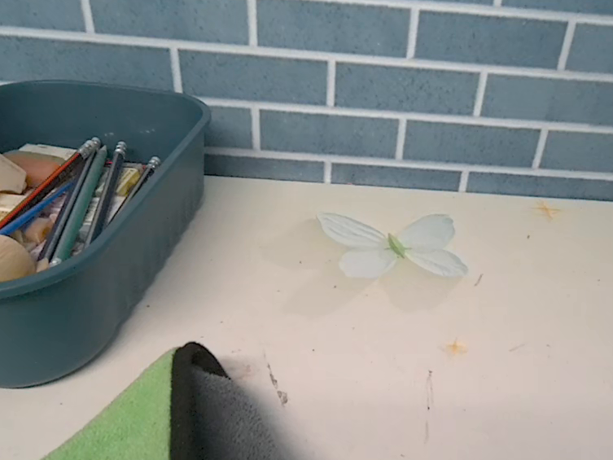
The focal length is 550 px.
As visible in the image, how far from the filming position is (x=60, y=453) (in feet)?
0.730

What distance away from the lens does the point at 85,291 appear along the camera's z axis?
10.59 inches

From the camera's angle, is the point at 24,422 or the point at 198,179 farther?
the point at 198,179

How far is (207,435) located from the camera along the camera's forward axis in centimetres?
22.1

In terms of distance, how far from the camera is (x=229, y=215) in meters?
0.428

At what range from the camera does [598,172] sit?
47.3 cm

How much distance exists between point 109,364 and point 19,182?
0.540 feet

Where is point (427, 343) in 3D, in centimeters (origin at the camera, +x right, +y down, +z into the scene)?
(7.3, 6.3, 31.3)

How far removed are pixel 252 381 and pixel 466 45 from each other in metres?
0.300

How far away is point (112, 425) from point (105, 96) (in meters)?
0.288

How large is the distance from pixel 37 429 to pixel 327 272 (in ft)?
0.610

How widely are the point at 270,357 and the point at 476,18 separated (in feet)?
0.956

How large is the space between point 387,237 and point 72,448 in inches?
9.94

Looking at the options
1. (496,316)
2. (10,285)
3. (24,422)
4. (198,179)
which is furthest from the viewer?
(198,179)

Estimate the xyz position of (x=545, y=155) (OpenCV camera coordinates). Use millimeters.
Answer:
(212, -60, 469)

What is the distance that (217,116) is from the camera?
48.5cm

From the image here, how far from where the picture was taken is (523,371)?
0.296m

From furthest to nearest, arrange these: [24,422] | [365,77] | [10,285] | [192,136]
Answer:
[365,77]
[192,136]
[24,422]
[10,285]

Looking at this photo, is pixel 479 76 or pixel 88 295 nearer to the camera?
pixel 88 295

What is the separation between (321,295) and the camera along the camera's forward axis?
34.8 centimetres

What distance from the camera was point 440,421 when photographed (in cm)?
26.5

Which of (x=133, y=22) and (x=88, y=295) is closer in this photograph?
(x=88, y=295)

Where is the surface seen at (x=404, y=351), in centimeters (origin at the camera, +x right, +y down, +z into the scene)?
(5.8, 6.6, 30.7)
